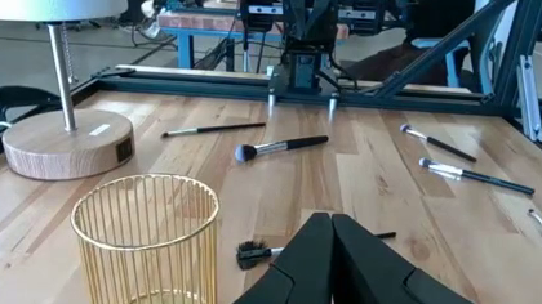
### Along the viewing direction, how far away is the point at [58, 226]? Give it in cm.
approx. 38.8 centimeters

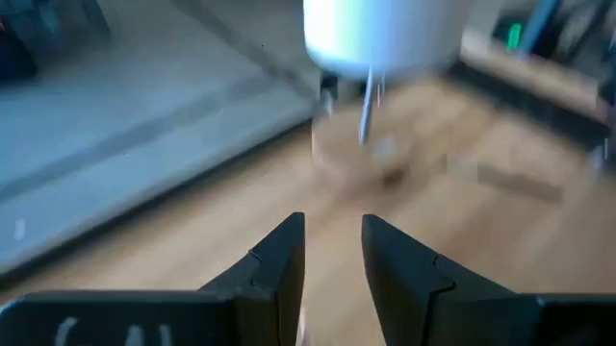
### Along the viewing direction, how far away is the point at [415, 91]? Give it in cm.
approx. 54.9 centimeters

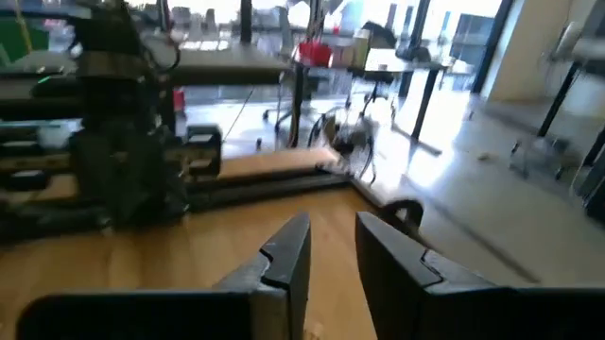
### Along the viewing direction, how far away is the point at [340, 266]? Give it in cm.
approx. 42.3 centimeters

